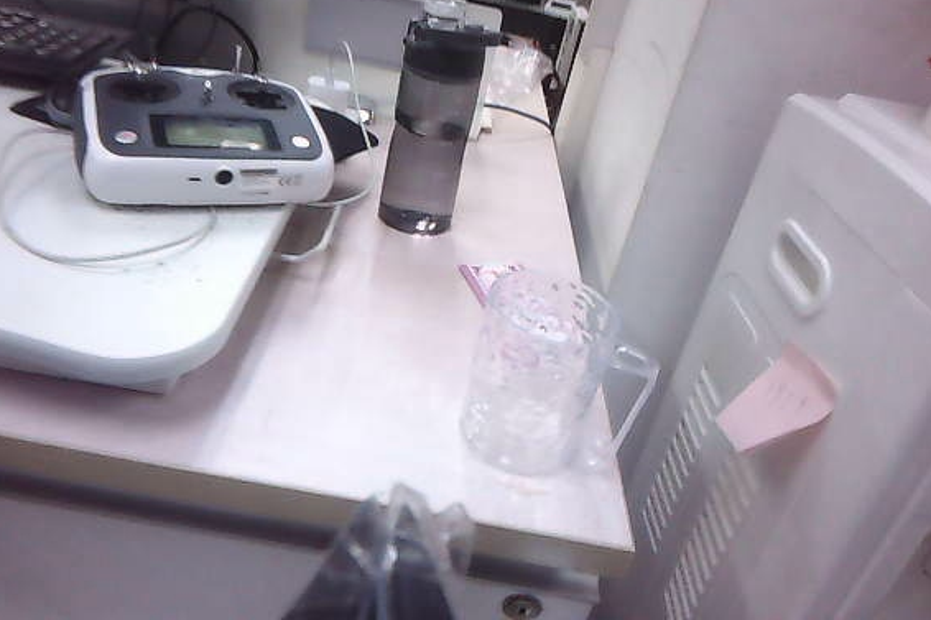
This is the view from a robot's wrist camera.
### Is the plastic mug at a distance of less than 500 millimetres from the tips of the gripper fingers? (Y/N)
Y

